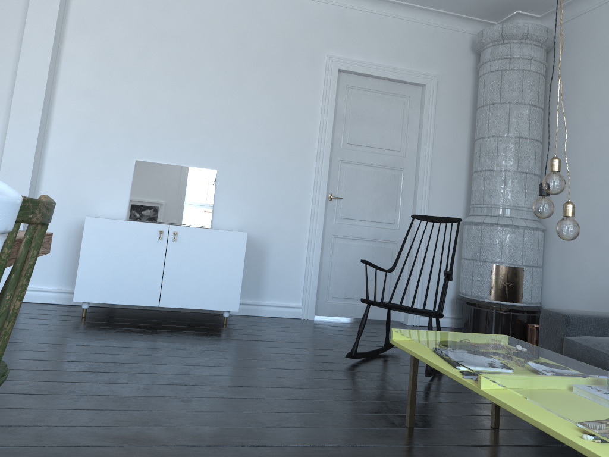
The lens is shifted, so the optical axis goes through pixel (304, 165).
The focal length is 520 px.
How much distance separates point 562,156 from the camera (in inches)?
188

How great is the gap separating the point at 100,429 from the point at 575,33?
4.85 m

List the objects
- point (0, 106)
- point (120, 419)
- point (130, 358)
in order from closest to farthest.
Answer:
point (120, 419) < point (130, 358) < point (0, 106)

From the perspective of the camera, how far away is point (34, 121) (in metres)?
4.14

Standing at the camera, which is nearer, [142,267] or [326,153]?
[142,267]

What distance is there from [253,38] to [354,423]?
3.54m

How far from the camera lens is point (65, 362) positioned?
2.71 m

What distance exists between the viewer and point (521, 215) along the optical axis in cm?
467

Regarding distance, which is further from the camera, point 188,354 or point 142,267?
point 142,267

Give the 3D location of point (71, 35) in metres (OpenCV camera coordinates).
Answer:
(-1.99, -1.11, 4.46)

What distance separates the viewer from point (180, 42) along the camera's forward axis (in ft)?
15.4

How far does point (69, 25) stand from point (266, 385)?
11.3ft

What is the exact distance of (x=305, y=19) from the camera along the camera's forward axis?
5.00 m

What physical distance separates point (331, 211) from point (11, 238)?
13.3ft

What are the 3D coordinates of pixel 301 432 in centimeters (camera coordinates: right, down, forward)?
(-1, 106, 209)

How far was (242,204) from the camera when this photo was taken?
4.70 metres

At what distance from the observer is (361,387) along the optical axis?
9.20 feet

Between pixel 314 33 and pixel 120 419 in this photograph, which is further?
pixel 314 33

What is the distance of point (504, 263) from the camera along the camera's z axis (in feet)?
15.0

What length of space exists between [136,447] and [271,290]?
9.51ft

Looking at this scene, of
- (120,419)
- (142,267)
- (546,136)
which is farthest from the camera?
(546,136)

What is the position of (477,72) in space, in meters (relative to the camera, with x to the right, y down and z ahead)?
(1.80, -0.97, 5.43)

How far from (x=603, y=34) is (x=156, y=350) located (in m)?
4.32
